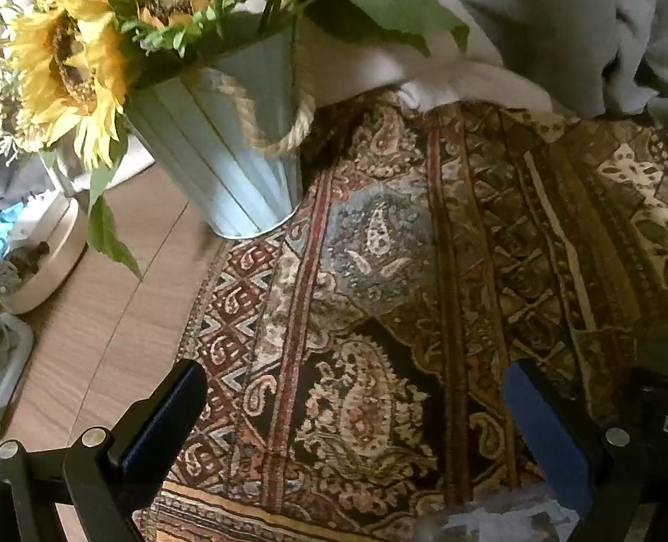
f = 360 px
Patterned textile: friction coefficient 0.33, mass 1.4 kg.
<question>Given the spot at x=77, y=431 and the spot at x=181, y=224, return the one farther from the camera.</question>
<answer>spot at x=181, y=224</answer>
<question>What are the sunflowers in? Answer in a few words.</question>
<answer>A pale blue bucket</answer>
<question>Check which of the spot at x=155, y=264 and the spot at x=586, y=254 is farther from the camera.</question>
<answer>spot at x=155, y=264</answer>
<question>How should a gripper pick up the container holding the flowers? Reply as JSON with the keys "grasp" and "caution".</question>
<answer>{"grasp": "hold it by the rope handle or firmly around the rim", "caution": "keep it upright and avoid crushing the flowers and leaves"}</answer>
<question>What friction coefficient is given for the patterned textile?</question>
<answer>The patterned textile's friction coefficient is given as 0.33.</answer>
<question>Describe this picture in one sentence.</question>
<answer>A gripper's two fingers reach over a paisley-patterned textile on a wood-look floor, with a container of flowers and some rumpled fabric nearby.</answer>
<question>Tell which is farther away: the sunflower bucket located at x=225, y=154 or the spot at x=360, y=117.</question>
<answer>spot at x=360, y=117</answer>
